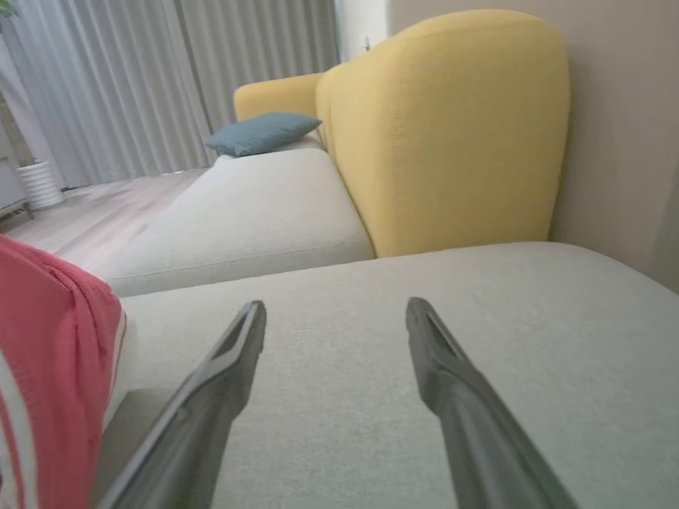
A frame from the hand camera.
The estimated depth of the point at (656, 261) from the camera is 48 cm.
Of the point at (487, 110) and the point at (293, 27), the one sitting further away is the point at (293, 27).
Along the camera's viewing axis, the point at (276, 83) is 281 cm out.
